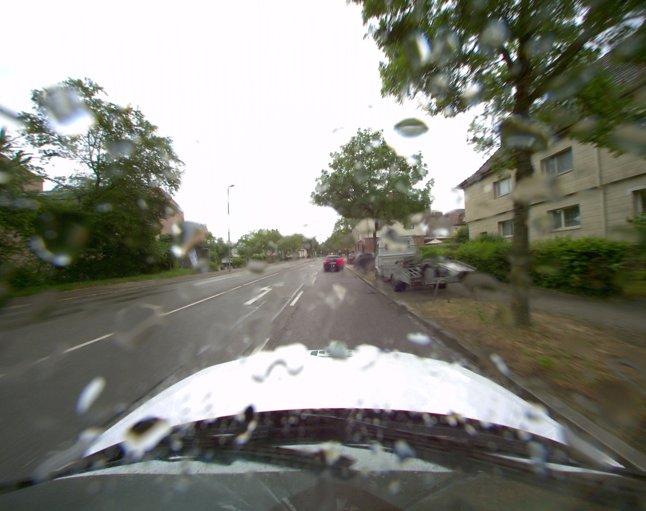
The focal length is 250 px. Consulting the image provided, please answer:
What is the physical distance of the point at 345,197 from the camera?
58.6ft

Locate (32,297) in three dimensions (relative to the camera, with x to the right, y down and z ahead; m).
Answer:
(-15.00, 2.13, 13.51)

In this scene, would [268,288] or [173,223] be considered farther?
[173,223]

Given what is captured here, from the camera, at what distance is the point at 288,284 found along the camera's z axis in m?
13.3

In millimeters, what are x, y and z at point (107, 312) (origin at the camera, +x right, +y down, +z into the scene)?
(-6632, 1711, 7991)

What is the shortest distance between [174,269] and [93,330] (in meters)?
24.5

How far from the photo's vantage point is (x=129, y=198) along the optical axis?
58.1ft

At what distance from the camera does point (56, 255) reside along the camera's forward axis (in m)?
20.1

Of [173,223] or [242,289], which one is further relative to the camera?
[173,223]

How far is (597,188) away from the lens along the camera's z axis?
1044 cm

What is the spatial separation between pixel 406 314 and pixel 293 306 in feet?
10.6

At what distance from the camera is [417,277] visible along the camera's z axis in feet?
25.2

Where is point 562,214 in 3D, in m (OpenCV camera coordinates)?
(11.79, -1.97, 12.27)

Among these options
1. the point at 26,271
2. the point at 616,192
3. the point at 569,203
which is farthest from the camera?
the point at 26,271

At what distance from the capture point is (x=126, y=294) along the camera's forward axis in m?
13.4

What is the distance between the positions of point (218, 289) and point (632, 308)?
13.1 m

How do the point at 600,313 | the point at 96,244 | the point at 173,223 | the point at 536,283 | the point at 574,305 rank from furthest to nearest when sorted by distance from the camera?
the point at 173,223 > the point at 96,244 > the point at 536,283 > the point at 574,305 > the point at 600,313

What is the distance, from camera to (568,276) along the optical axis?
6.65 metres

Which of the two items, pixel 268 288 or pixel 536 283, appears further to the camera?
pixel 268 288

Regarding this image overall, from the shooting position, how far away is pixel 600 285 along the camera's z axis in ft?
19.9

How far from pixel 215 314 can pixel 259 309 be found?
1.17 metres

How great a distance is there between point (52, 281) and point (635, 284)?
2942cm

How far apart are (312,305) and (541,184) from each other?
13840 mm
